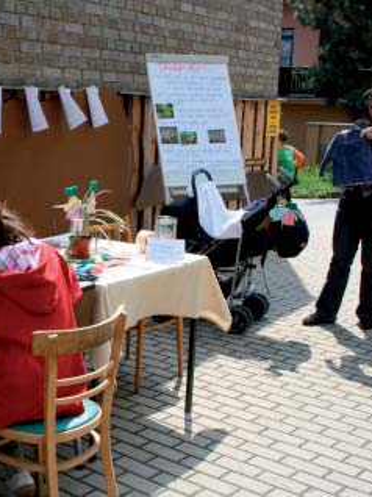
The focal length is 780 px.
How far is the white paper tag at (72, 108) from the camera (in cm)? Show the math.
Opposite edges: (58, 87), (80, 126)
Real size ≈ 39.9 cm
Size in pixels = √((80 - 58)² + (126 - 87)²) = 45 px
Depth = focal length · real size / size in pixels = 780 · 39.9 / 45 = 691.6 cm
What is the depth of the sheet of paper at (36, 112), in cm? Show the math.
Opposite edges: (29, 86), (41, 131)
Real size ≈ 39.3 cm
Size in pixels = √((41 - 29)² + (131 - 86)²) = 47 px
Depth = focal length · real size / size in pixels = 780 · 39.3 / 47 = 652.2 cm
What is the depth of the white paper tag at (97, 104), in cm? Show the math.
Opposite edges: (89, 86), (101, 127)
Real size ≈ 39.6 cm
Size in pixels = √((101 - 89)² + (127 - 86)²) = 43 px
Depth = focal length · real size / size in pixels = 780 · 39.6 / 43 = 718.3 cm
